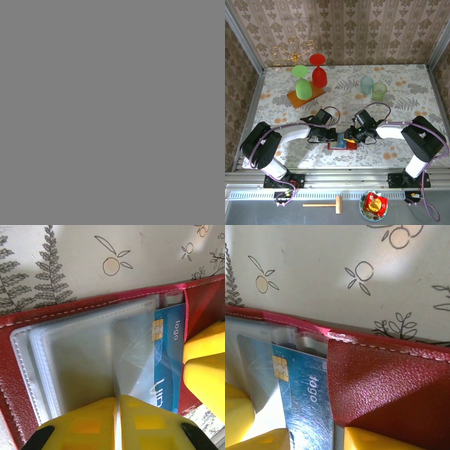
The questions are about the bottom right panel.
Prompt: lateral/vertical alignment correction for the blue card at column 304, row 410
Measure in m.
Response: left by 0.006 and up by 0.006

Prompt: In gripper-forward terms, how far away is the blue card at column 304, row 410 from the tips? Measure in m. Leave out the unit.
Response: 0.010

